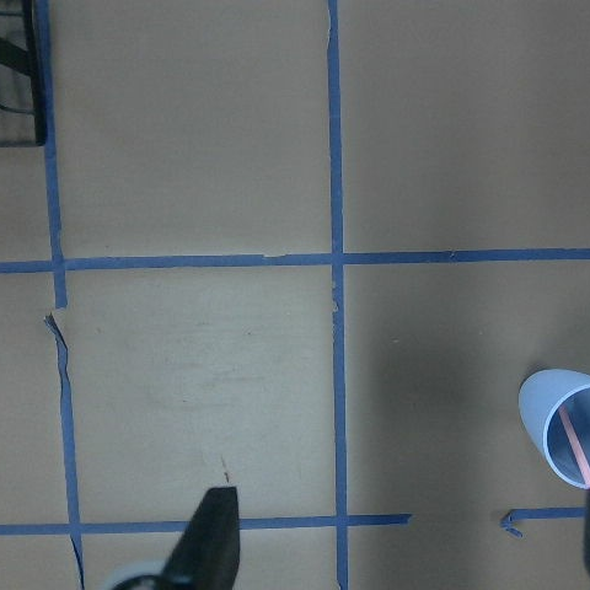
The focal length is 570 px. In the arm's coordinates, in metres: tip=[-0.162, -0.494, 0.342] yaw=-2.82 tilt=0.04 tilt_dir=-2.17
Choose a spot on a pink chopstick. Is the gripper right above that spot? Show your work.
Pink chopstick: at (579, 455)
Going straight down, the gripper lands at: (366, 328)
Error right in the image ≈ 0.159 m
Error up in the image ≈ -0.089 m
Image right, in the arm's axes = (cos(yaw), sin(yaw)) = (cos(-2.82), sin(-2.82)) = (-0.949, -0.316)
Image up, in the arm's axes = (-sin(yaw), cos(yaw)) = (0.316, -0.949)
Move = error right × image right + error up × image up = 0.159 × (-0.949, -0.316) + (-0.089) × (0.316, -0.949) = (-0.179, 0.034) m
Goal = tip + move = (-0.162, -0.494) + (-0.179, 0.034) = (-0.341, -0.460) m
Length of the move = √((-0.179)² + 0.034²) = 0.182 m
Lined up (within 0.02 m)? 0.182 ≥ 0.02, so no
